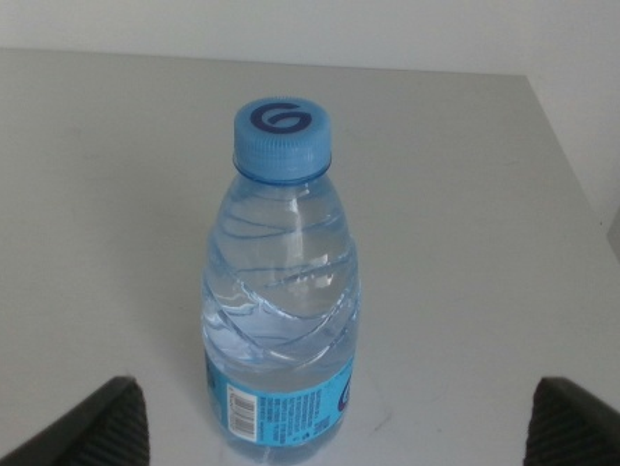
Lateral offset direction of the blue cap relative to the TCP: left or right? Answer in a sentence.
The side of the gripper that the blue cap is on is the left.
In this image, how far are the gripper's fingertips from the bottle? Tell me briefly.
Straight-line range from the fingertips to the bottle: 10.4 cm.
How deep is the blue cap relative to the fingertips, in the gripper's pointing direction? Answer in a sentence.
For the fingertips to be even with the blue cap, the arm must advance 10.2 cm.
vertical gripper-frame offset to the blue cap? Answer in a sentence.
Aligning the fingers with the blue cap, as seen in the wrist camera, takes a vertical move of 3.8 cm up.
